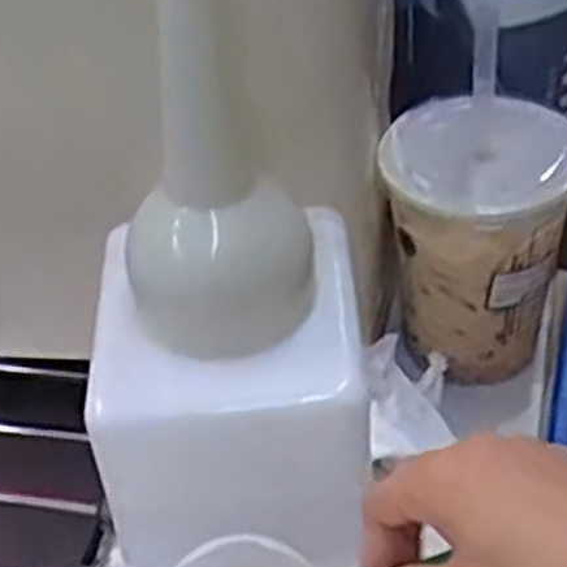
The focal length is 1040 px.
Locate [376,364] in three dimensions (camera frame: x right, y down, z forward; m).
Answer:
(0.057, 0.050, 0.647)

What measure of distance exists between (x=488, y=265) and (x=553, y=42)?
154 millimetres

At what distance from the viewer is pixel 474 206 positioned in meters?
0.58

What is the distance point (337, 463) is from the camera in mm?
495

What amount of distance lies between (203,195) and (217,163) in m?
0.02

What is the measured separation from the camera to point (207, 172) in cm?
46.4

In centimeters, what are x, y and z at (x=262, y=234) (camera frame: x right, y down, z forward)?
(-1.0, -2.3, 48.7)

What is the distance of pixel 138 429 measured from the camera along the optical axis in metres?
0.48

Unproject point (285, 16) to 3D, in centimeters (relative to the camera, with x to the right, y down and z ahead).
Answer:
(0.1, -12.3, 48.8)

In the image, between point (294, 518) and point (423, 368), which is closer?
point (294, 518)

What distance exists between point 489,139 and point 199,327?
0.23 m

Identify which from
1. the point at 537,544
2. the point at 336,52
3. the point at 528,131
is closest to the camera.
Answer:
the point at 537,544

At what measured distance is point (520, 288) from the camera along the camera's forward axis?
618 mm

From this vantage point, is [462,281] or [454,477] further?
[462,281]

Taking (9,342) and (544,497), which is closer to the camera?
(544,497)

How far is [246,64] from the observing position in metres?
0.48

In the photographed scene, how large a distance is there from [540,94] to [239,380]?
314mm

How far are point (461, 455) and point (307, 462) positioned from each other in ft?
0.40

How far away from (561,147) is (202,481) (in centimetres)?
28.3

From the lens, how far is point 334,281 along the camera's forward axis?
0.53m

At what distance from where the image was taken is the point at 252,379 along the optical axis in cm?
47.8

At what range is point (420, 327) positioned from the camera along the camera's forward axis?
664 mm

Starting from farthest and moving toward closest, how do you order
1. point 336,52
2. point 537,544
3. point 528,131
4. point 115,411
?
point 528,131, point 336,52, point 115,411, point 537,544
